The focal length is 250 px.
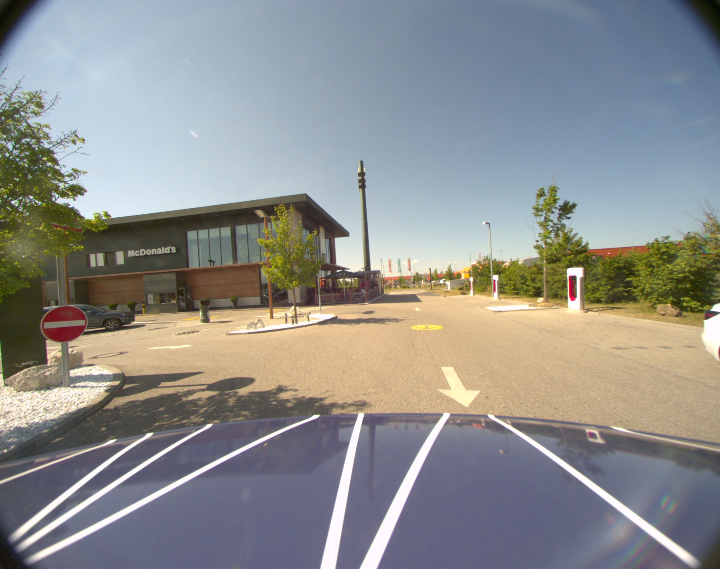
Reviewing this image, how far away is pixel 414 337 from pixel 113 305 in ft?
103

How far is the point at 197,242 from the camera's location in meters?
24.5

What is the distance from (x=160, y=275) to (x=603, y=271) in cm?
3218

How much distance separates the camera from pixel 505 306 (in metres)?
15.2

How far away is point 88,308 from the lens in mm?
14069

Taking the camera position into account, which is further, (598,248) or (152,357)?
(598,248)

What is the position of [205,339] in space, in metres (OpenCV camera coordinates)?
(-6.01, 2.02, 9.78)

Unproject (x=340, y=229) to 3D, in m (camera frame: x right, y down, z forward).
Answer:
(-2.56, -7.25, 31.83)

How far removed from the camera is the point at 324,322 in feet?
37.4

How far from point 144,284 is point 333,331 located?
2652 cm

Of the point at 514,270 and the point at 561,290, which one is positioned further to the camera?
the point at 514,270

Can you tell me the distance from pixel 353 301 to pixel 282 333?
13.6 meters

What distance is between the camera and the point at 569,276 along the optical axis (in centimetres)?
1047

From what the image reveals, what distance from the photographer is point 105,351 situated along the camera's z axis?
29.3 feet

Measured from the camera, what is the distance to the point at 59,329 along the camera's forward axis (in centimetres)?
402

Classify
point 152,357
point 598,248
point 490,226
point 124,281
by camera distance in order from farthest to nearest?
point 598,248 → point 124,281 → point 490,226 → point 152,357

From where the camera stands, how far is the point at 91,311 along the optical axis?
14.0 m

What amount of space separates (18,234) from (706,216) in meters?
15.5

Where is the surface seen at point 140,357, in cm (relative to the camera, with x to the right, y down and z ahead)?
(-634, 201, 726)

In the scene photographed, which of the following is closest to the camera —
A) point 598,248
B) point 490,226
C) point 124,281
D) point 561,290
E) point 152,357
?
point 152,357

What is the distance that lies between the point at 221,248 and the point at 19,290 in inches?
894

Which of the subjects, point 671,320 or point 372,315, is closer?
point 671,320

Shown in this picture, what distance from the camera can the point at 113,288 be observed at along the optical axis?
85.7 feet
